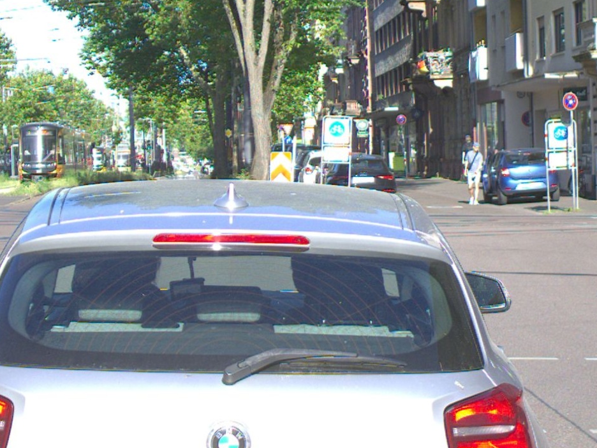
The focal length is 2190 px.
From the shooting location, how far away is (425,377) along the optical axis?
16.8ft

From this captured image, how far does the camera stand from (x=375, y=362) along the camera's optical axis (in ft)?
18.2

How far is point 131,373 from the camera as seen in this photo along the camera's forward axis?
523cm

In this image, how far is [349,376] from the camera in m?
5.15

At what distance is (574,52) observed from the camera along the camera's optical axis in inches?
2711

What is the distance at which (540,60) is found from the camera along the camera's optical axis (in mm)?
73790

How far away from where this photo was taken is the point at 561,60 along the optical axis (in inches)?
2807

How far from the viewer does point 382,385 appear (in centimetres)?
518

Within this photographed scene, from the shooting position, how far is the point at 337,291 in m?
5.88

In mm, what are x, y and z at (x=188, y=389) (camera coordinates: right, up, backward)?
(-256, -382, -5087)
